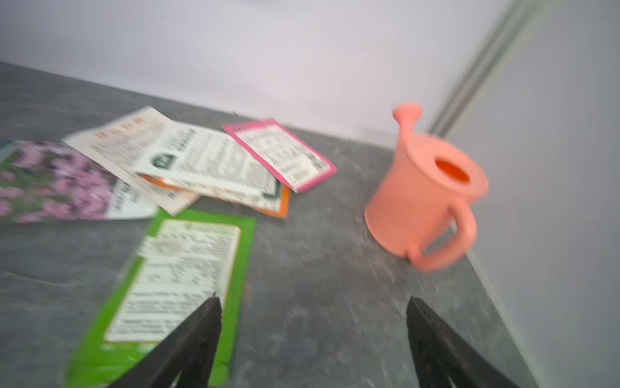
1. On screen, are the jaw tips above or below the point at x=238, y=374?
above
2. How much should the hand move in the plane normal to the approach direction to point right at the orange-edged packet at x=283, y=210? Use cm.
3.9 to the left, 6.3 down
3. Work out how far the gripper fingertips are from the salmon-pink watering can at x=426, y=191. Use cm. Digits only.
18.8
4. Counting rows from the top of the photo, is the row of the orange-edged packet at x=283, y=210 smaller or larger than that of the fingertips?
smaller
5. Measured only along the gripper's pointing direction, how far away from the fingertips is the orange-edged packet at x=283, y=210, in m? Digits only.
0.181
